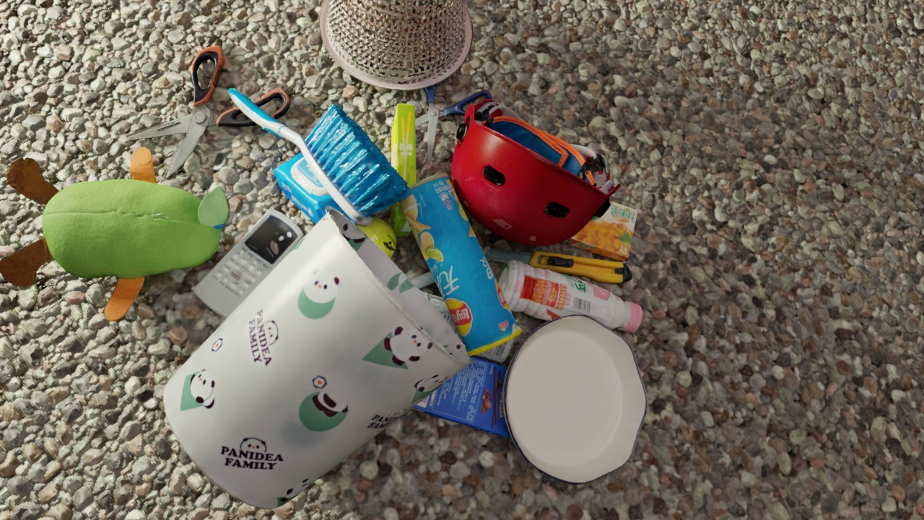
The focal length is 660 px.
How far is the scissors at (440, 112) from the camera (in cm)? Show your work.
Opposite edges: (391, 162), (490, 93)
True size across the view ≈ 17.4 cm
Size in pixels = √((490 − 391)² + (162 − 93)²) = 121 px
Depth = focal length × true size ÷ size in pixels = 660 × 17.4 ÷ 121 = 94.9 cm
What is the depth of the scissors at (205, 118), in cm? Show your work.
Opposite edges: (214, 45), (134, 140)
True size across the view ≈ 16.7 cm
Size in pixels = √((214 − 134)² + (140 − 45)²) = 124 px
Depth = focal length × true size ÷ size in pixels = 660 × 16.7 ÷ 124 = 88.9 cm
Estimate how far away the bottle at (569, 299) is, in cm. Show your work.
Opposite edges: (498, 281), (641, 322)
True size across the view ≈ 20.0 cm
Size in pixels = √((641 − 498)² + (322 − 281)²) = 149 px
Depth = focal length × true size ÷ size in pixels = 660 × 20.0 ÷ 149 = 88.6 cm
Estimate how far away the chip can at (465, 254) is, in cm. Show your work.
Opposite edges: (419, 182), (496, 345)
True size across the view ≈ 21.6 cm
Size in pixels = √((496 − 419)² + (345 − 182)²) = 180 px
Depth = focal length × true size ÷ size in pixels = 660 × 21.6 ÷ 180 = 79.2 cm
